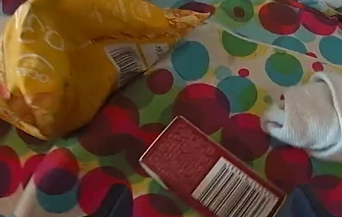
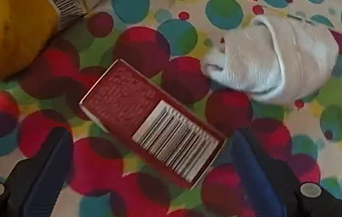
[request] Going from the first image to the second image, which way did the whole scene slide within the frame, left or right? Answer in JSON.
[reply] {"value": "left"}
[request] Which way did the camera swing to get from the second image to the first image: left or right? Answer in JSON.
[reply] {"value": "left"}
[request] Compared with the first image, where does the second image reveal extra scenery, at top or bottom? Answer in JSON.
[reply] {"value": "bottom"}
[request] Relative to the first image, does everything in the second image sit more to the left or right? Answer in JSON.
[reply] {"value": "left"}
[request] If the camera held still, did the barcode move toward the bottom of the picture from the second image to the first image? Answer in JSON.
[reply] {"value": "yes"}
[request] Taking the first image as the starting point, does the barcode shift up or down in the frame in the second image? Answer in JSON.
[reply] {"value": "up"}
